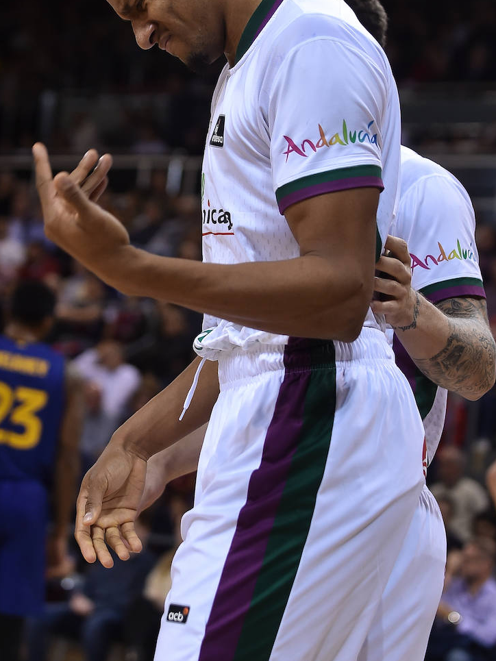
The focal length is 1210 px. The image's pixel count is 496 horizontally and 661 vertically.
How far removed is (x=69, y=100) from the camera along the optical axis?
1851 centimetres

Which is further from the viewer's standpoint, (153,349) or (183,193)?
(183,193)

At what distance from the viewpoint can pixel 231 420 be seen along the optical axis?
7.61 feet

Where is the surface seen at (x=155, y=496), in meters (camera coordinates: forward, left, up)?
(2.67, 0.20, -0.37)

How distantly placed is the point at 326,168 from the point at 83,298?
1098 centimetres

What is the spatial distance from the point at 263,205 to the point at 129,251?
399 millimetres

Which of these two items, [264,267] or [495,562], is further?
[495,562]

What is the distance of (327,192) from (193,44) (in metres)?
0.51

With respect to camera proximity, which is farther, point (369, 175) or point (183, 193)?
point (183, 193)

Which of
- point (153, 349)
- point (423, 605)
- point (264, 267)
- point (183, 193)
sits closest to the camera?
point (264, 267)

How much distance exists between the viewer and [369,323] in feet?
7.86

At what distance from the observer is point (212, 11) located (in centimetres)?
234

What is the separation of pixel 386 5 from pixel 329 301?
63.6 feet

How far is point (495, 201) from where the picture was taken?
13312mm

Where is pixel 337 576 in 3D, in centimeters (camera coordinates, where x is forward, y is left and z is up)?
(220, -16, -44)

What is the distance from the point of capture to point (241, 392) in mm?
2338

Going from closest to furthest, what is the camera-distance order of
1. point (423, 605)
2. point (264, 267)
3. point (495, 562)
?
point (264, 267)
point (423, 605)
point (495, 562)

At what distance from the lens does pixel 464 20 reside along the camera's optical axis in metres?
19.2

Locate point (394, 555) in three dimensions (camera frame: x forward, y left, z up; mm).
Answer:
(2325, -278, -428)

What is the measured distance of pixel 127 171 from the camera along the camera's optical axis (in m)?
15.7

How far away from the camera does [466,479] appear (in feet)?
30.9

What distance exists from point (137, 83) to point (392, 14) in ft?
14.6

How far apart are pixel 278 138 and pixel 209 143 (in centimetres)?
29
